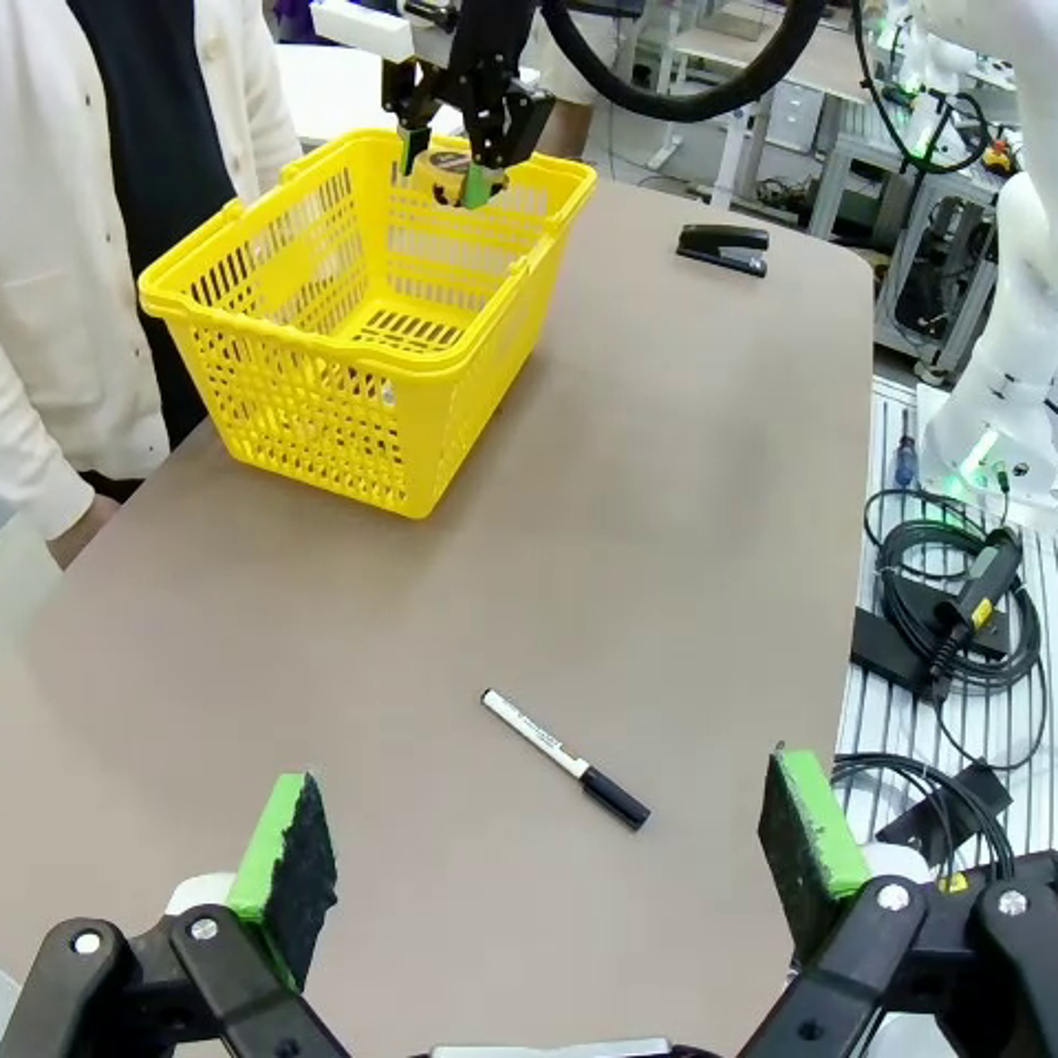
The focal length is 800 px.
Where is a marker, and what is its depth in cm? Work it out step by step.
Location: (600, 787)
Endpoints: (484, 696), (643, 821)
Span in the image = √((643 - 484)² + (821 - 696)²) = 202 px
Physical span ≈ 13.6 cm
Depth = focal length · physical span / span in the image = 800 · 13.6 / 202 = 53.9 cm
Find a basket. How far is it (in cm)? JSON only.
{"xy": [340, 281], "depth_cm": 75.7}
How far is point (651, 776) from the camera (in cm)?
50.8
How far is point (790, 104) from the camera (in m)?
3.029
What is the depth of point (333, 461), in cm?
59.9
